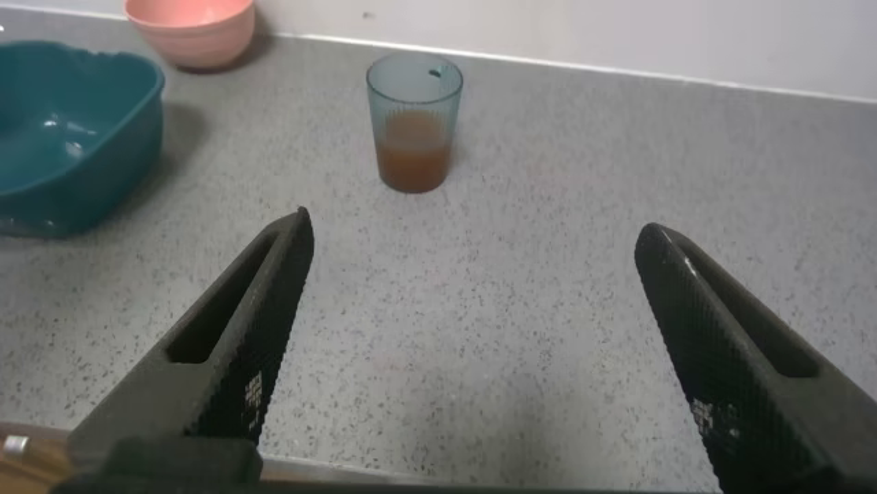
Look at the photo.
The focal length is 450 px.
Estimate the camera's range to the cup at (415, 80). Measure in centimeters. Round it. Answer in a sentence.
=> From the lens, the cup at (415, 80) is about 43cm away.
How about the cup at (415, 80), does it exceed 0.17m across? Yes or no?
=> No
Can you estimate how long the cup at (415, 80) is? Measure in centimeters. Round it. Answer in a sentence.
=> The longest side of the cup at (415, 80) is approximately 13cm.
